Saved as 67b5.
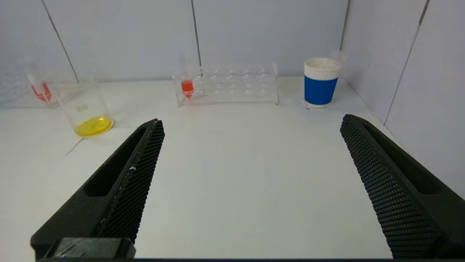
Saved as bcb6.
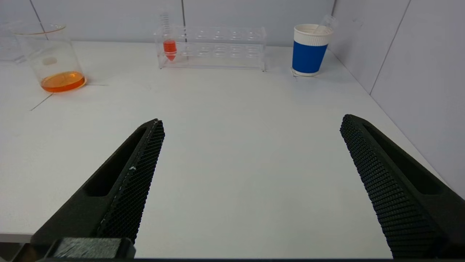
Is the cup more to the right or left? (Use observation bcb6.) Left.
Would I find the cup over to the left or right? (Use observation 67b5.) Right.
